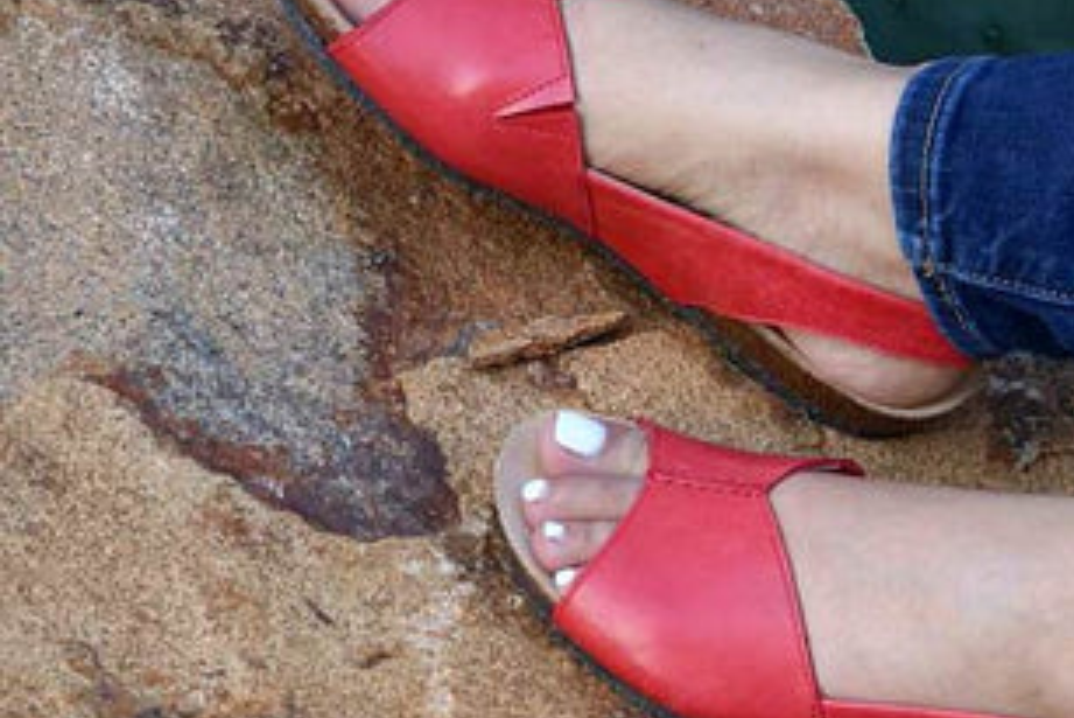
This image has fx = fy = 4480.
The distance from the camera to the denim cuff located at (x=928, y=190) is 1.3 m.
